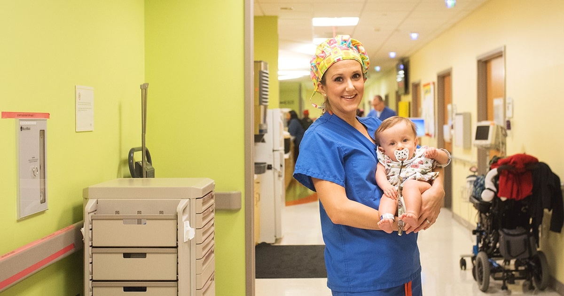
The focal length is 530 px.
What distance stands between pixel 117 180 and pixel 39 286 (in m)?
0.66

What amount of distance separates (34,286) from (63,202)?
1.28 ft

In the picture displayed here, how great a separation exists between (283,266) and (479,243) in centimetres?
182

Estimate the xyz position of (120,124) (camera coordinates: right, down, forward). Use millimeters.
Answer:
(-923, -133, 3021)

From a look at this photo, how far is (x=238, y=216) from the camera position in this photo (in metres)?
3.30

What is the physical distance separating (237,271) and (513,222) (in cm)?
247

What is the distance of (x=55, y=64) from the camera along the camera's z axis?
7.43 ft

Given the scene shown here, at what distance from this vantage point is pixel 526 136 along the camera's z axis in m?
5.11

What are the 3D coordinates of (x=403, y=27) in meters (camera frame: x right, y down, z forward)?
(1.85, -1.84, 8.07)

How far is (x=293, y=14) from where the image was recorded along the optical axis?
708cm

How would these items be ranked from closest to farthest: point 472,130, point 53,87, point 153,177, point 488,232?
point 53,87, point 153,177, point 488,232, point 472,130

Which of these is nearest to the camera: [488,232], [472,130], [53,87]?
[53,87]

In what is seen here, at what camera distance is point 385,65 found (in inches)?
526

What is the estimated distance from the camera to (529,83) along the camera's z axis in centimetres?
503

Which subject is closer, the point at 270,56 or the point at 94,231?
the point at 94,231

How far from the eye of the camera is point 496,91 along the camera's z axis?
20.4ft

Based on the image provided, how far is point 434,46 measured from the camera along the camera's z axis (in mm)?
9227

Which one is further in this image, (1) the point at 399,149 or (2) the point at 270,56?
(2) the point at 270,56

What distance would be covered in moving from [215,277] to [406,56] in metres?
9.38

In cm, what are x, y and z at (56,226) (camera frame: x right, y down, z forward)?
(-99, 35, 233)

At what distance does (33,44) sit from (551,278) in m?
4.29

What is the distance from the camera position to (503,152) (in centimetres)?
557
